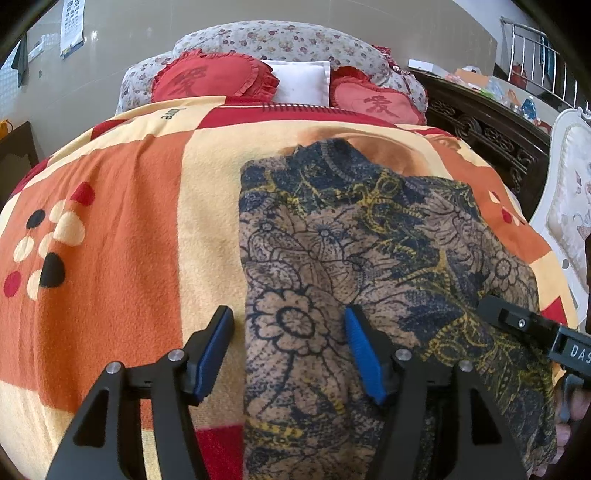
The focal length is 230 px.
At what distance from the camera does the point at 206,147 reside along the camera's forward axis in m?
0.182

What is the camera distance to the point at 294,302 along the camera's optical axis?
0.097 metres

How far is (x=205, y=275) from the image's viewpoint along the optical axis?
12.9cm

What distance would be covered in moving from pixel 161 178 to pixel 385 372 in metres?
0.200

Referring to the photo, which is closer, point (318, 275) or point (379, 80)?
point (318, 275)

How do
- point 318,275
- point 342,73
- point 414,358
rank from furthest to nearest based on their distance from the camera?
point 342,73 > point 318,275 > point 414,358

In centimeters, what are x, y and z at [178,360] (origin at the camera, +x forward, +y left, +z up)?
(6.9, 3.9, -4.0)

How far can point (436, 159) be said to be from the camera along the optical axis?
8.80 inches

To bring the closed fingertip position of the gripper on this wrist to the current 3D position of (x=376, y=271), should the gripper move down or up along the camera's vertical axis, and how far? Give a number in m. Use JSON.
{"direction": "up", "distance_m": 0.024}

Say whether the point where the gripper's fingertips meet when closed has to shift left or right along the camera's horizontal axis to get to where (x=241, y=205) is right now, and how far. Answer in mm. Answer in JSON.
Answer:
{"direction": "left", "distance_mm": 26}

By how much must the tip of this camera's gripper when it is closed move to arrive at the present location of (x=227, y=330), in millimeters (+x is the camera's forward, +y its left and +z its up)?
(-29, 28, -2)

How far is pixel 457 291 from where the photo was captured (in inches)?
4.31

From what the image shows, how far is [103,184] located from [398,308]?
254 mm

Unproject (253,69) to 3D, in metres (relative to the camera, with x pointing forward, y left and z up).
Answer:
(0.464, 0.087, 0.499)

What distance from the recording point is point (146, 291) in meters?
0.118

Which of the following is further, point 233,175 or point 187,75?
point 187,75

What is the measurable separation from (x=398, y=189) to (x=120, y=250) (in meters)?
0.206

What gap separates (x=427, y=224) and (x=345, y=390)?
0.126 metres

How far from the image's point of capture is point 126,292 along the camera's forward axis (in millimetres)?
114

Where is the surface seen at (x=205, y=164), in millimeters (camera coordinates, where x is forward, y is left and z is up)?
(173, 68, 75)

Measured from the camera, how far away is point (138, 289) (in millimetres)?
117

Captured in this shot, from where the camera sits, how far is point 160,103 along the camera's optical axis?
0.311 m

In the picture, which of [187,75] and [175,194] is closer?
[175,194]

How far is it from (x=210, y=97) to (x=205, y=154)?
0.285 meters

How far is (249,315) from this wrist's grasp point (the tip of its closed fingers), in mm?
39

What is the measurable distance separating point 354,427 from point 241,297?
0.297 feet

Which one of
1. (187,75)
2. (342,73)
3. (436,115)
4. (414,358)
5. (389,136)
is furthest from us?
(436,115)
